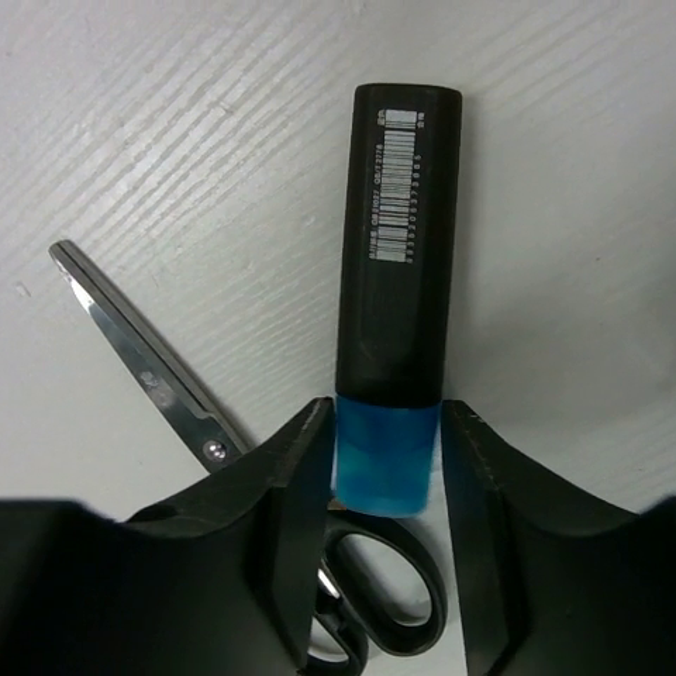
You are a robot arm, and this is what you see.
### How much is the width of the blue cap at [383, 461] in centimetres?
2.4 cm.

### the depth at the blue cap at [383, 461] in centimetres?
13.7 cm.

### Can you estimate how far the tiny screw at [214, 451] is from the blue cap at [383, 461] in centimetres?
5.3 cm.

